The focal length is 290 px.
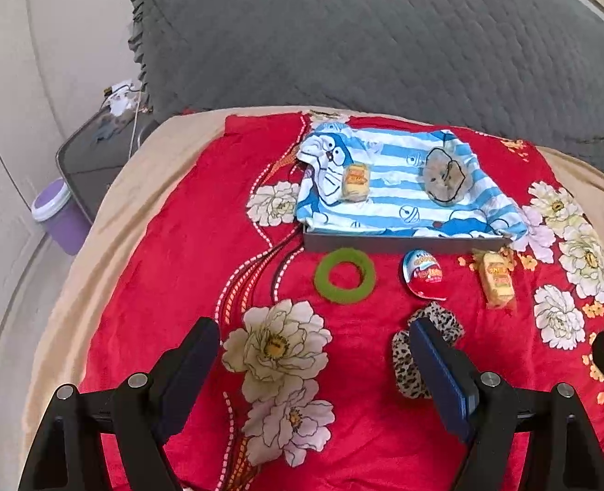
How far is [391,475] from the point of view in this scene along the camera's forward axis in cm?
20.1

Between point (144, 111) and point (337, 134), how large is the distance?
27.78 inches

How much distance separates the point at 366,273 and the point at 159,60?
30.43 inches

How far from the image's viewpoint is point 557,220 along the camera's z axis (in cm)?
38.3

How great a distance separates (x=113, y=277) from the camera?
34.5 centimetres

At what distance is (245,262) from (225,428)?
0.666ft

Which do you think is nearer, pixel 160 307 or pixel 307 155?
pixel 160 307

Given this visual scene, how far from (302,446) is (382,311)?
181 mm

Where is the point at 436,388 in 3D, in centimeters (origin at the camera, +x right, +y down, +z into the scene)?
(4.5, 4.9, 8.0)

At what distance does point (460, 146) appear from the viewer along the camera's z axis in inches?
17.53

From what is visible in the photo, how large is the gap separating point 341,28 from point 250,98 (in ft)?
0.98

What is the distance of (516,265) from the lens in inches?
13.16

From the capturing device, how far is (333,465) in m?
0.21

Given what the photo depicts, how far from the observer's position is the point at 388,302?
1.092ft

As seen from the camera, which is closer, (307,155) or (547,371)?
(547,371)

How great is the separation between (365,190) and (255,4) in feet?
1.82

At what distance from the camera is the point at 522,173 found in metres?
0.47

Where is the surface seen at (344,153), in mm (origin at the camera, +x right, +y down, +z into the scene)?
(76, -168, 500)

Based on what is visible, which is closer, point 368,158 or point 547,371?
point 547,371

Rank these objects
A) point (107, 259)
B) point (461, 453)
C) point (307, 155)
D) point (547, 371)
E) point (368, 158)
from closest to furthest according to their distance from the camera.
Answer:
point (461, 453) < point (547, 371) < point (107, 259) < point (307, 155) < point (368, 158)

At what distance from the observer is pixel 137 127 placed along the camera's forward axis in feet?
2.34

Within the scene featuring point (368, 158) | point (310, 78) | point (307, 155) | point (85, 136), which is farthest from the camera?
point (85, 136)

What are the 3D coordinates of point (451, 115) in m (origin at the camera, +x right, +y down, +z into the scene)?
(0.411, -0.364, 0.658)
